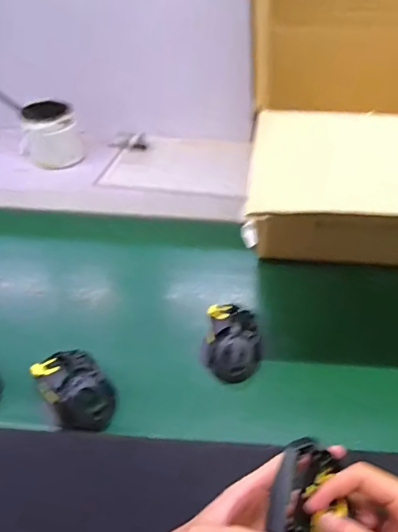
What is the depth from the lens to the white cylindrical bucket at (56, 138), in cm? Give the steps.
Edge pixels: (52, 100), (52, 169)
True span parallel to the image plane ~ 13.1 cm
Span in pixels = 169 - 100 = 69 px
Focal length ~ 450 px
Distance = focal length * true span / span in pixels = 450 * 13.1 / 69 = 85.4 cm
